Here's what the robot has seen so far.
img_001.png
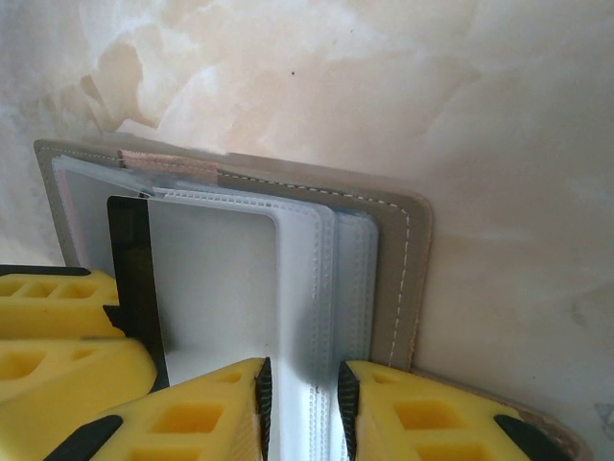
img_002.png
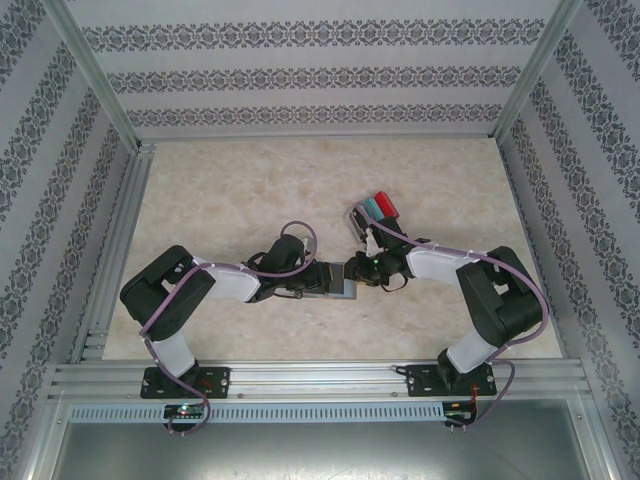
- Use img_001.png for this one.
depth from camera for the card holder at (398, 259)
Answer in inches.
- 3.2 in
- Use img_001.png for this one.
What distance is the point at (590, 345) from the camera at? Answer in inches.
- 2.6 in
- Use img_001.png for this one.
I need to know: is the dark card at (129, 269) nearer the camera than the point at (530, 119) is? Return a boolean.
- false
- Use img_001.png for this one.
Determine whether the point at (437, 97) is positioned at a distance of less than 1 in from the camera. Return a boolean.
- false
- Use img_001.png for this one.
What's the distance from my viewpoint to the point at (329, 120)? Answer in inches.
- 3.3 in
